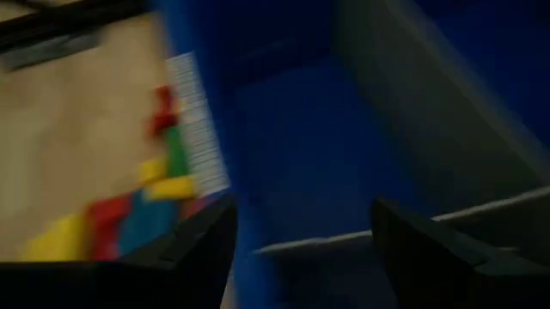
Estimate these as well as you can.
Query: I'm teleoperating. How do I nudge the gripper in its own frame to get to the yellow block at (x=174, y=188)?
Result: left by 5.8 inches / down by 4.6 inches / forward by 9.5 inches
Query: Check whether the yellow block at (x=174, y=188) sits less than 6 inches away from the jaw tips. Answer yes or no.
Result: no
